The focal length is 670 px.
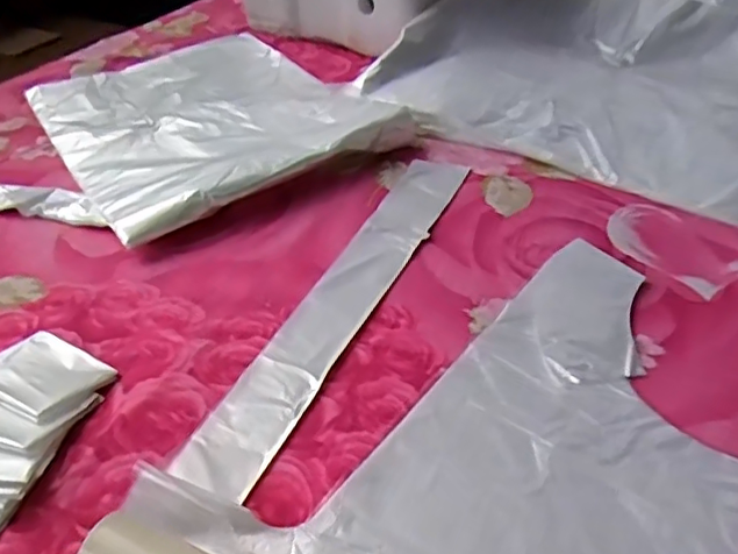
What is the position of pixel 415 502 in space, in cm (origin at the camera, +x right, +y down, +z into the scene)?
(2.6, 12.7, 38.1)

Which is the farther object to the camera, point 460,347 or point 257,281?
point 257,281

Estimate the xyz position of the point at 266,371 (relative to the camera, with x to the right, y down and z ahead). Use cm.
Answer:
(-7.0, 6.5, 45.8)

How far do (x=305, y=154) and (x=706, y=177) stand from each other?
352 mm

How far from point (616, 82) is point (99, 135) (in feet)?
1.767

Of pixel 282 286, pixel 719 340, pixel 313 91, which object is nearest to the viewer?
pixel 719 340

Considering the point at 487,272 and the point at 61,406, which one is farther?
the point at 487,272

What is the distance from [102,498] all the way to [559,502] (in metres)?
0.262

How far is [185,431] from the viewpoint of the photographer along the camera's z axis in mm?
427

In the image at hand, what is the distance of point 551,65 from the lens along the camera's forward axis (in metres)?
0.716

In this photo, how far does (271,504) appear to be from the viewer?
38.2 centimetres

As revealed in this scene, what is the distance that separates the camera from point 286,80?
78.5 cm

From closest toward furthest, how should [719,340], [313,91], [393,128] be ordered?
[719,340] → [393,128] → [313,91]

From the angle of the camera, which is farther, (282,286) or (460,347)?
(282,286)

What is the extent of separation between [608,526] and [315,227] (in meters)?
0.330

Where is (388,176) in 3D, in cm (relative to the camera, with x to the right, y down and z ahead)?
(1.9, -9.6, 64.1)

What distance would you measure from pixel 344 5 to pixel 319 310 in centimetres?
47.0

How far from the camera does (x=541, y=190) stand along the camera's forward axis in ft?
1.990

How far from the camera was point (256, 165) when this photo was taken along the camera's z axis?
0.598 m

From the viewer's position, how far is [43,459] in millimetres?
395

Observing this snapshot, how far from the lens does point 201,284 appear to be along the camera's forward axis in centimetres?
52.8

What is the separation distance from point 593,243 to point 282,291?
253 mm

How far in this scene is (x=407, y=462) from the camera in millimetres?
399
